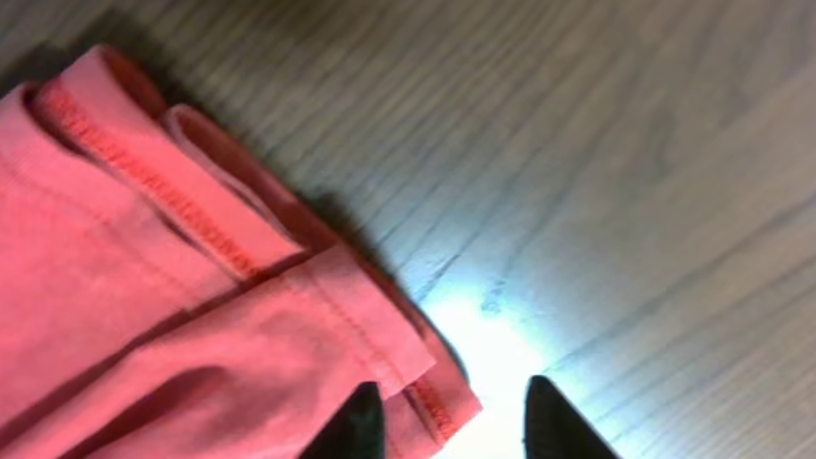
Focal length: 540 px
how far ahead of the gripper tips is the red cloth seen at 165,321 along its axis 0.064 m.
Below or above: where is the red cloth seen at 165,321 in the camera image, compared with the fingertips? Above.
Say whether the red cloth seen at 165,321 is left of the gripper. Yep.
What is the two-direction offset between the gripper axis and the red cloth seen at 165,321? 0.088 m to the left and 0.023 m down.
